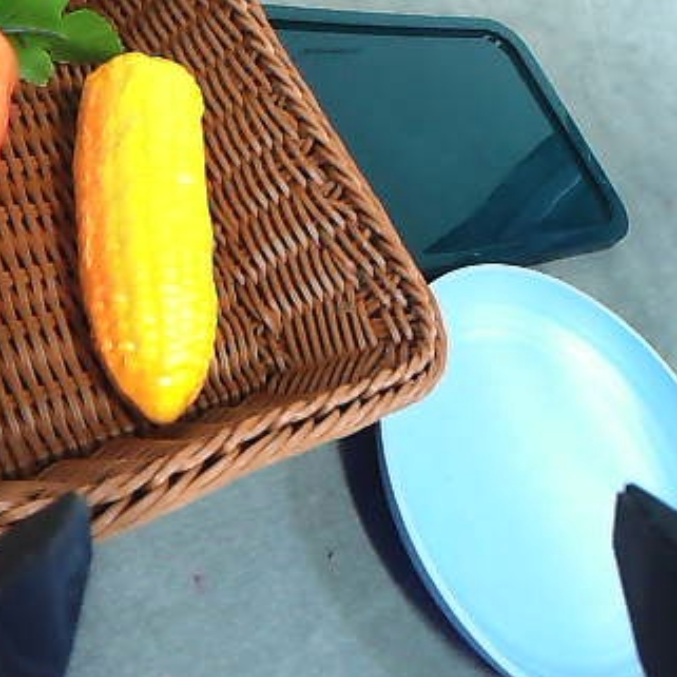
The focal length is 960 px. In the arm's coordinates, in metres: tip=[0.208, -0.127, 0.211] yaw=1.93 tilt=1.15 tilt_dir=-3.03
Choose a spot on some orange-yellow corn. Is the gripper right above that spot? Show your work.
Orange-yellow corn: pixel (144, 230)
Going straight down, the gripper lands: below the image
Gap right in the image ≈ -0.011 m
Gap up in the image ≈ 0.159 m
Image right, in the arm's axes = (cos(yaw), sin(yaw)) = (cos(1.93), sin(1.93)) = (-0.352, 0.936)
Image up, in the arm's axes = (-sin(yaw), cos(yaw)) = (-0.936, -0.352)
Move = gap right × image right + gap up × image up = -0.011 × (-0.352, 0.936) + 0.159 × (-0.936, -0.352) = (-0.145, -0.066) m
New position = tip + move = (0.208, -0.127) + (-0.145, -0.066) = (0.063, -0.193) m
Distance to move = √((-0.145)² + (-0.066)²) = 0.159 m
Lined up (within 0.02 m)? 0.159 ≥ 0.02, so no
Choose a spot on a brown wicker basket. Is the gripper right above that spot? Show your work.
Brown wicker basket: pixel (332, 342)
Going straight down, the gripper lands: below the image
Gap right in the image ≈ 0.072 m
Gap up in the image ≈ 0.162 m
Image right, in the arm's axes = (cos(yaw), sin(yaw)) = (cos(1.93), sin(1.93)) = (-0.352, 0.936)
Image up, in the arm's axes = (-sin(yaw), cos(yaw)) = (-0.936, -0.352)
Move = gap right × image right + gap up × image up = 0.072 × (-0.352, 0.936) + 0.162 × (-0.936, -0.352) = (-0.177, 0.010) m
New position = tip + move = (0.208, -0.127) + (-0.177, 0.010) = (0.031, -0.117) m
Distance to move = √((-0.177)² + 0.010²) = 0.177 m
Lined up (within 0.02 m)? 0.177 ≥ 0.02, so no
